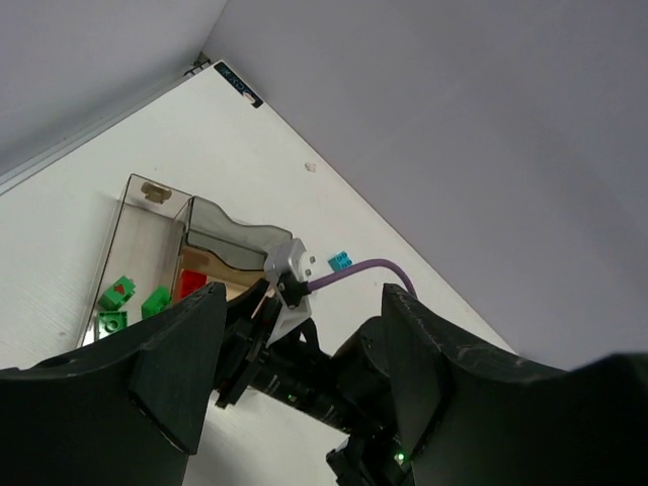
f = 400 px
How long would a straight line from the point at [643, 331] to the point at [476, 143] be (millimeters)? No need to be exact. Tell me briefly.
Around 557 mm.

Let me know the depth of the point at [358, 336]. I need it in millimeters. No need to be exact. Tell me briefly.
306 mm.

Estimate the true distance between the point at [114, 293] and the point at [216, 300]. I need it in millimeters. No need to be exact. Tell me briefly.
Just about 370 mm.

